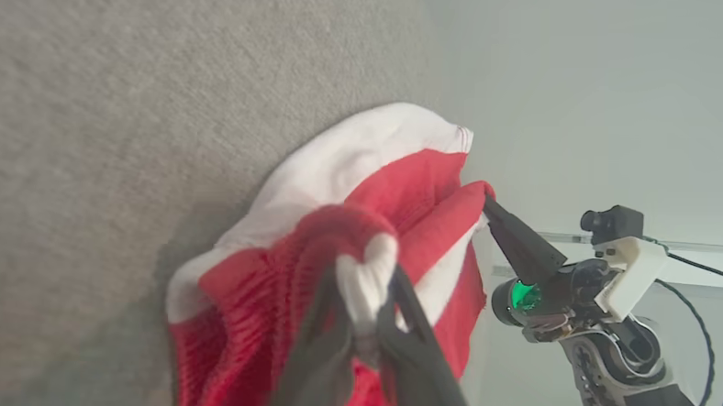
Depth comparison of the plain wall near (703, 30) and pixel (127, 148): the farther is the plain wall near (703, 30).
